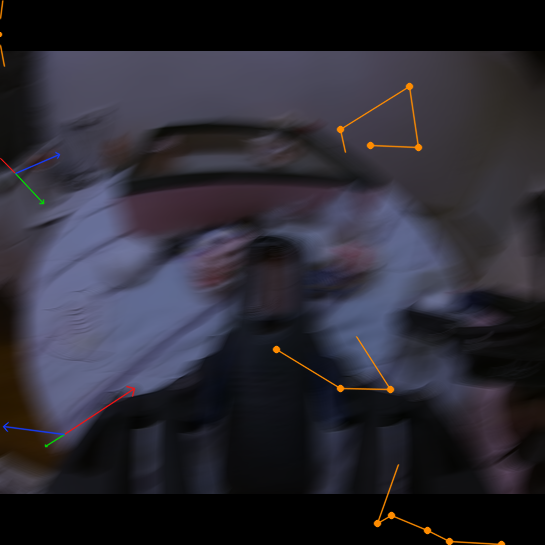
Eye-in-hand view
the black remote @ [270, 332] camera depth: 0.102 meters
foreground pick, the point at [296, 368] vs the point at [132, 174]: The point at [296, 368]
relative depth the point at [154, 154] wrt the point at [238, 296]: 0.118 meters
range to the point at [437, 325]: 0.106 meters
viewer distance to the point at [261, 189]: 0.196 meters
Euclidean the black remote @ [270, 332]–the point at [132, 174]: 0.208 meters
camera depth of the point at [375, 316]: 0.171 meters
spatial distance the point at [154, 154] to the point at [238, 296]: 0.244 meters
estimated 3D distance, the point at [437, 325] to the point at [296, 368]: 0.093 meters
